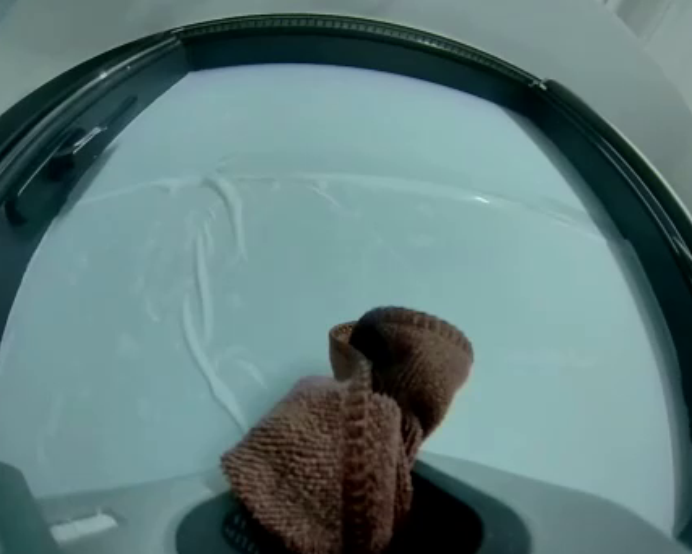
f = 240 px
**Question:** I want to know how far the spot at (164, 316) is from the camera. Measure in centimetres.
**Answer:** 12.6

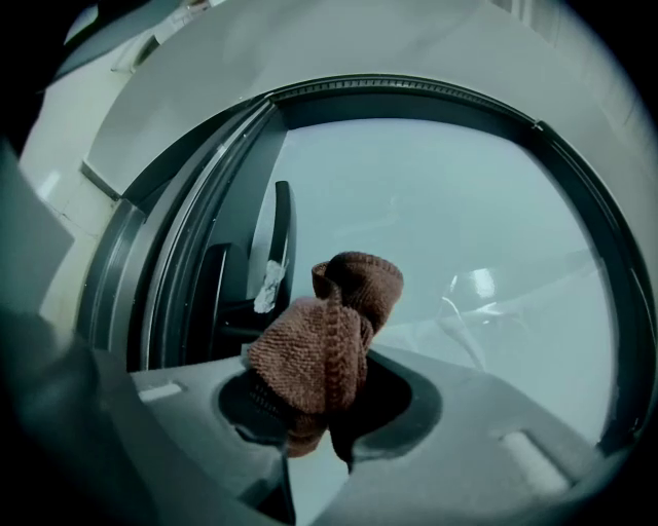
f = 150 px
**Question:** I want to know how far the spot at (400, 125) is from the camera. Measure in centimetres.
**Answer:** 24.8

